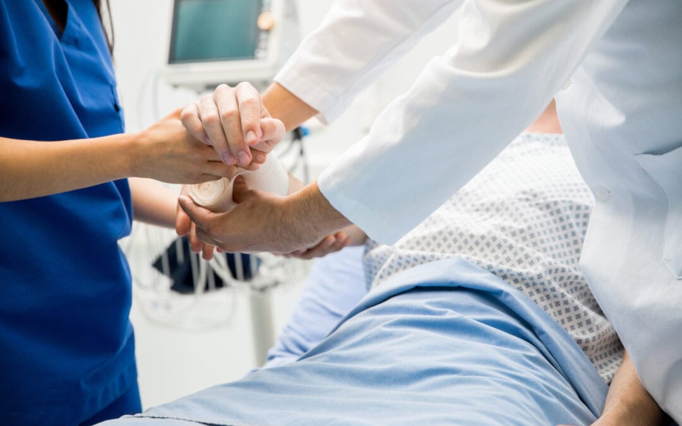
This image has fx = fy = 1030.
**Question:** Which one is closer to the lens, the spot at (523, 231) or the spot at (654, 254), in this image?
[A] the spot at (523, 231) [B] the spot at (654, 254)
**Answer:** [B]

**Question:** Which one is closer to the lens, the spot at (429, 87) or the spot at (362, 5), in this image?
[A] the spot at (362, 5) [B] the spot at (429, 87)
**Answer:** [B]

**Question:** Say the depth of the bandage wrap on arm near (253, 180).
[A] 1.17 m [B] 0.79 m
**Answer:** [A]

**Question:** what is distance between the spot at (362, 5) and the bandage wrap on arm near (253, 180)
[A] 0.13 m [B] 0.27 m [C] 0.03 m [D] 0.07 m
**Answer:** [B]

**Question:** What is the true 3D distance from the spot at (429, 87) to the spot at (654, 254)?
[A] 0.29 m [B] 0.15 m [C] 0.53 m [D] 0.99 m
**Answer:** [A]

